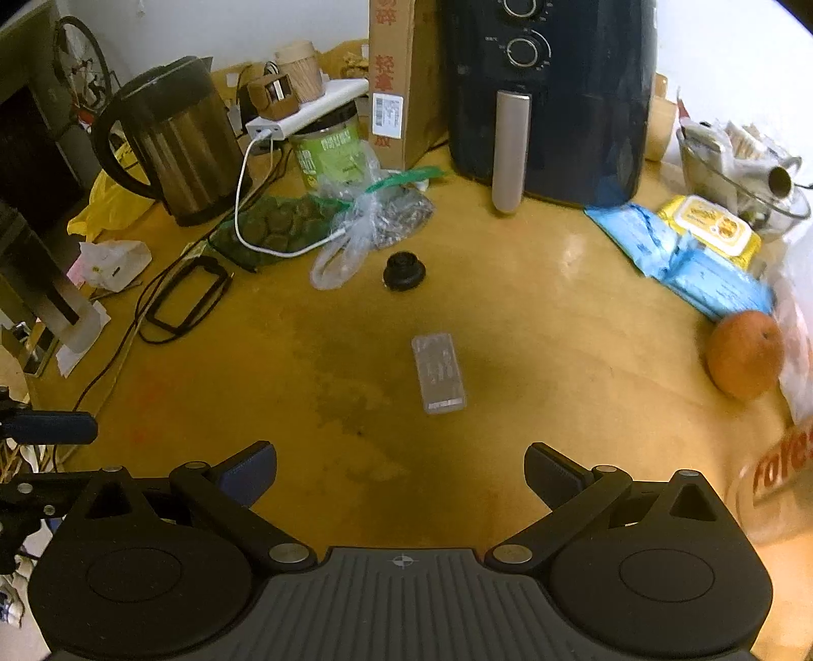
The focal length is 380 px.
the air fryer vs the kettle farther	The kettle
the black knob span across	4 cm
